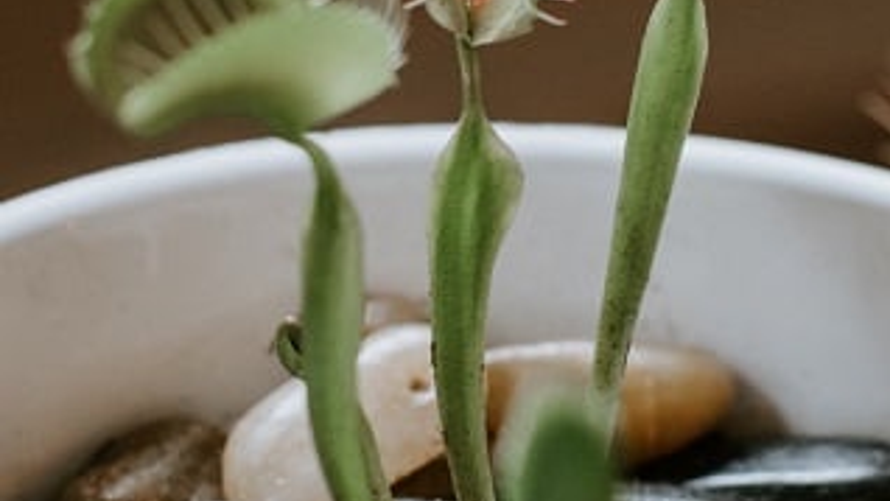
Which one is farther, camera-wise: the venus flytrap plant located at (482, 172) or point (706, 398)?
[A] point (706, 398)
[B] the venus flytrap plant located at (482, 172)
[A]
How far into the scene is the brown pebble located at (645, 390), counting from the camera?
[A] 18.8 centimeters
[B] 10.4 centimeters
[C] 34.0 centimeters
[C]
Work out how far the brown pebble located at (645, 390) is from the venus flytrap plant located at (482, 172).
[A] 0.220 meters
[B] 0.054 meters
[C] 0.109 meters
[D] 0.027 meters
[B]
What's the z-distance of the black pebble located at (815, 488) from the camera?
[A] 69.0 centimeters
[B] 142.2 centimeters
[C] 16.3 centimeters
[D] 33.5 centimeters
[D]
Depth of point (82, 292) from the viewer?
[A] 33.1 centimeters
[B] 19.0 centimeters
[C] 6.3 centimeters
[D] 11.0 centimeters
[A]
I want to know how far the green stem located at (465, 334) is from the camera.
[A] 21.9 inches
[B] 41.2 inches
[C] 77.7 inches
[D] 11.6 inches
[D]
